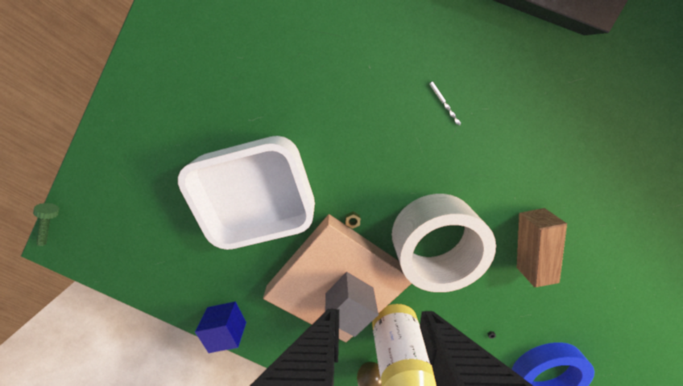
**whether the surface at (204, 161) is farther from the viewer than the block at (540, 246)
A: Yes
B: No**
B

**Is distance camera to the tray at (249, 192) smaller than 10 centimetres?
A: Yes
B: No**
B

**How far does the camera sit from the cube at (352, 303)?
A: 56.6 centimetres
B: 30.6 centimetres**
B

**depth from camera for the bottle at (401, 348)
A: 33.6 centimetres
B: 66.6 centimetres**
A

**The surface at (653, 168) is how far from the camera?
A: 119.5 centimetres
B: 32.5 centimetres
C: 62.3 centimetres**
B

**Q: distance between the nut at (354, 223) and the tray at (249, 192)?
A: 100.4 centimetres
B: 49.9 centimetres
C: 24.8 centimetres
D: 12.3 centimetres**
D

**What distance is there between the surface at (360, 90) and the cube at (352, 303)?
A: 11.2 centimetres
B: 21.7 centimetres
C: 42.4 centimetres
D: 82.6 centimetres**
B

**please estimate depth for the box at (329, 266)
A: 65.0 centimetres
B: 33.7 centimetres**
B

